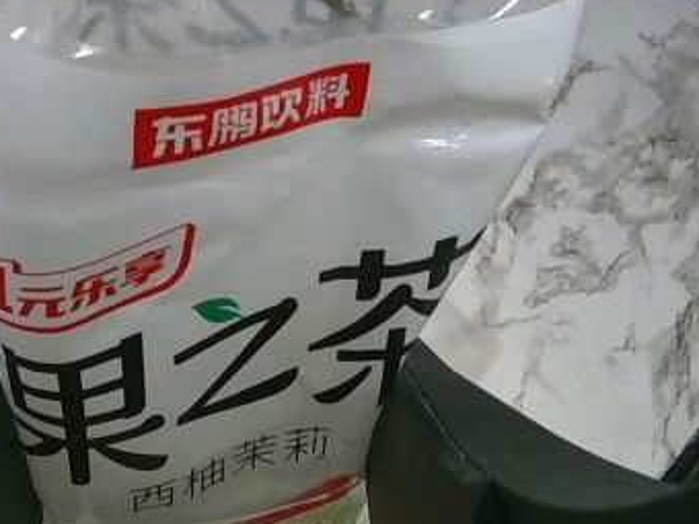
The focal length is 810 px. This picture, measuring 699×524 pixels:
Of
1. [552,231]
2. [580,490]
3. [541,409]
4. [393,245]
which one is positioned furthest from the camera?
[552,231]

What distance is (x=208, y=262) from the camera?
0.087m

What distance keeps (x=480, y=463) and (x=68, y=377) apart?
4.6 centimetres

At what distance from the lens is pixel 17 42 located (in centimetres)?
6.4

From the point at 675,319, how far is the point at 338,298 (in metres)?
0.457

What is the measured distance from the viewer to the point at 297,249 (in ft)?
0.298

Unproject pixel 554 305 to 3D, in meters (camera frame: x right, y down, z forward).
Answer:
(0.114, 0.024, 0.474)

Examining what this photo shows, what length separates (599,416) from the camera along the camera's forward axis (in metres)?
0.458

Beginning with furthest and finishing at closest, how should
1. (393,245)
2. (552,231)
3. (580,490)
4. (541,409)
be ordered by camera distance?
(552,231), (541,409), (393,245), (580,490)

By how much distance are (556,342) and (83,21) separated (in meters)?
0.424

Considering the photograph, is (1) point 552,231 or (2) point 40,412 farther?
(1) point 552,231

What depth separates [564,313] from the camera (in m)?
0.474

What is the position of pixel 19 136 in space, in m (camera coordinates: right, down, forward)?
(-0.029, -0.011, 0.068)

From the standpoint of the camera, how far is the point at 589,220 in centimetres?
51.0

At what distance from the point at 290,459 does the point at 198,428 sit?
2.0cm

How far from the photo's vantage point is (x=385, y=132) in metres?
0.086

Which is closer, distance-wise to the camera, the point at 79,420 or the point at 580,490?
the point at 580,490

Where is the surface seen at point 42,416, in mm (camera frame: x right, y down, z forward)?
(-38, 19, 96)

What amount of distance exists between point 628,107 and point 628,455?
0.238 meters

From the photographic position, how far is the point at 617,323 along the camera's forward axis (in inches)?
19.27

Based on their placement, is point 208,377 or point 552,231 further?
point 552,231

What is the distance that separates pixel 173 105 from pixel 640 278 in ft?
1.573

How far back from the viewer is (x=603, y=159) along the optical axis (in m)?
0.537
